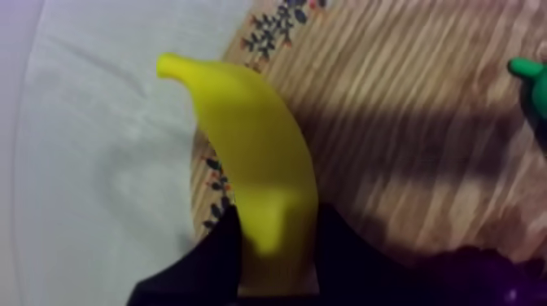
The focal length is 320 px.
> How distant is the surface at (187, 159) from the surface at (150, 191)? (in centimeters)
4.5 centimeters.
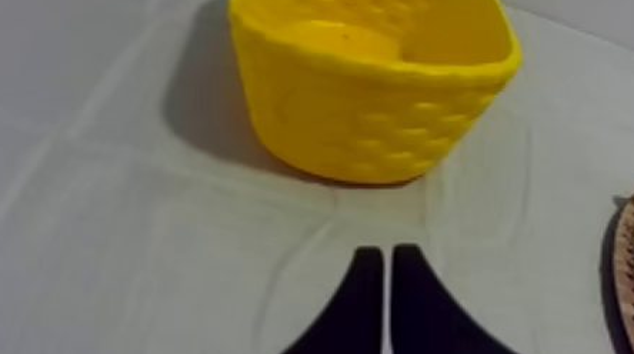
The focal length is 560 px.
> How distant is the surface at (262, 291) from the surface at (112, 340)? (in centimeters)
9.2 centimeters.
